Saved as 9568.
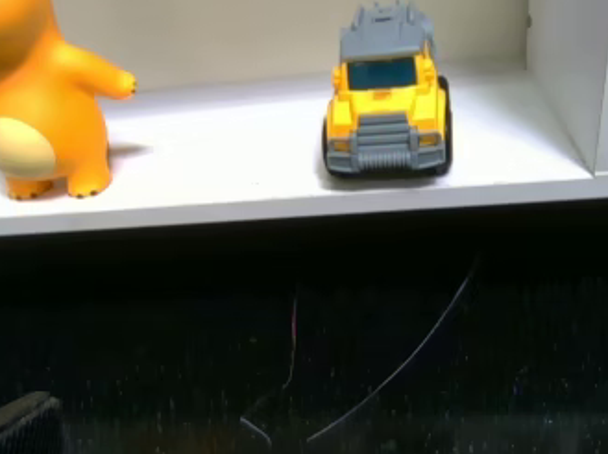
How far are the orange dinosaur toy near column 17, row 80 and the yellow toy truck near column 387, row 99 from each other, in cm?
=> 17.8
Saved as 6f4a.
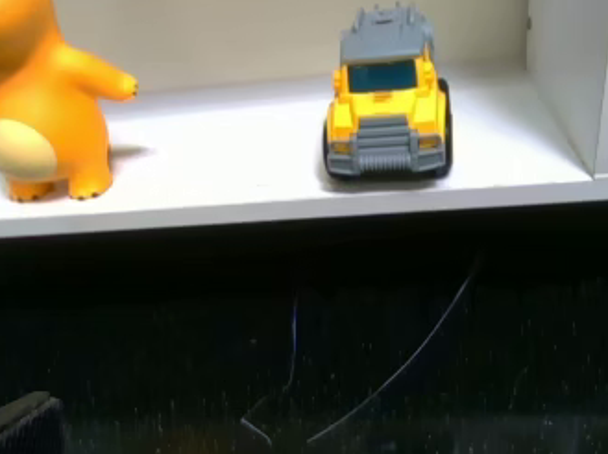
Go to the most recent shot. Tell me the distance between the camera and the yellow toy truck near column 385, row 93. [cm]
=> 28.5
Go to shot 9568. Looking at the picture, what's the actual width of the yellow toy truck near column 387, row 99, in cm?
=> 5.4
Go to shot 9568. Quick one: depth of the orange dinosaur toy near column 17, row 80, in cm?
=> 28.7
